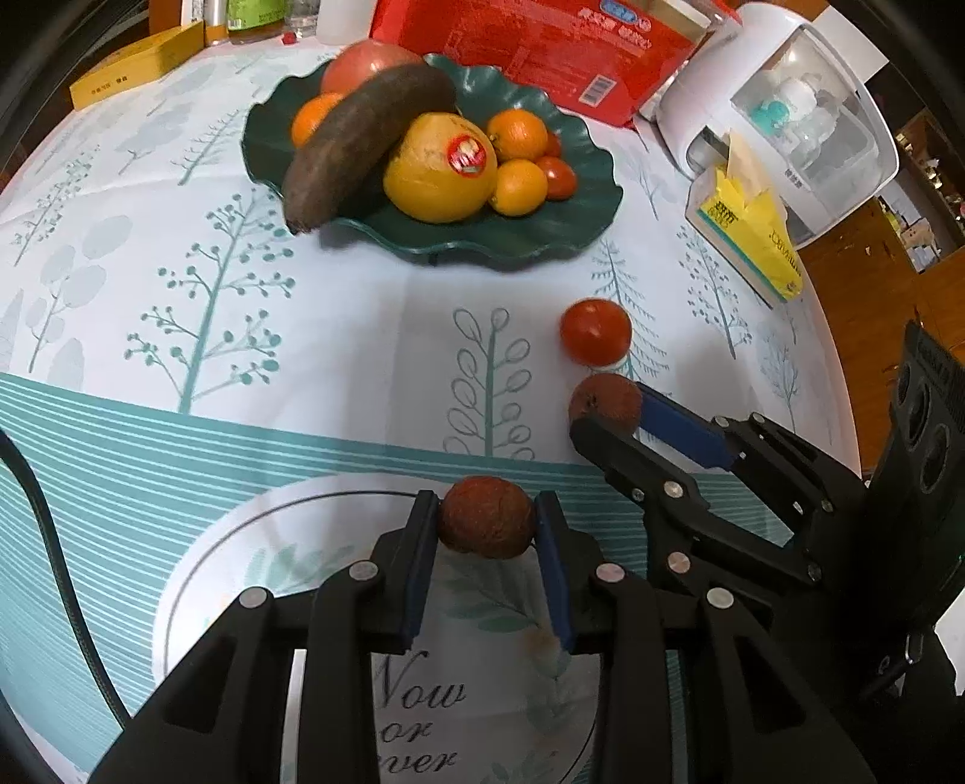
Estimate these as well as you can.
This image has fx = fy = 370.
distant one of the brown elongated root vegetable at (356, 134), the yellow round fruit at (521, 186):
yellow round fruit
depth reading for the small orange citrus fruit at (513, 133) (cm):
17.3
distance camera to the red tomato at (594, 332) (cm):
15.6
